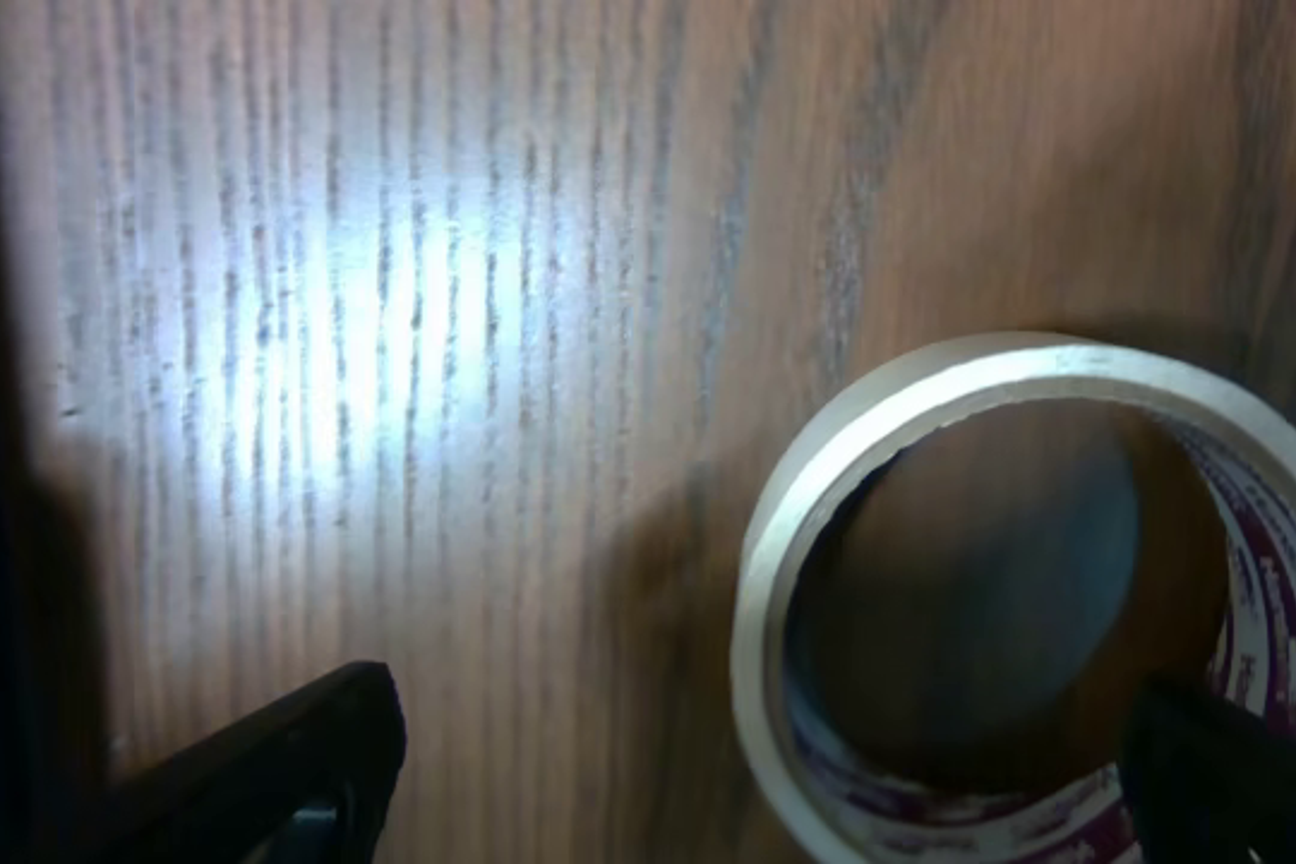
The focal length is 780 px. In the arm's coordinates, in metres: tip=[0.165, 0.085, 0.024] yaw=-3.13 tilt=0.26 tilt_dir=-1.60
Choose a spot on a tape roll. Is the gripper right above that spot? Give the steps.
Tape roll: pixel (1294, 656)
Spot straight below the gripper: (745, 647)
Error right in the image ≈ 0.081 m
Error up in the image ≈ -0.003 m
Image right, in the arm's axes = (cos(yaw), sin(yaw)) = (cos(-3.13), sin(-3.13)) = (-1.000, -0.012)
Image up, in the arm's axes = (-sin(yaw), cos(yaw)) = (0.012, -1.000)
Move = error right × image right + error up × image up = 0.081 × (-1.000, -0.012) + (-0.003) × (0.012, -1.000) = (-0.081, 0.002) m
Target = tip + move = (0.165, 0.085) + (-0.081, 0.002) = (0.084, 0.087) m
Length of the move = √((-0.081)² + 0.002²) = 0.081 m
Lined up (within 0.02 m)? 0.081 ≥ 0.02, so no
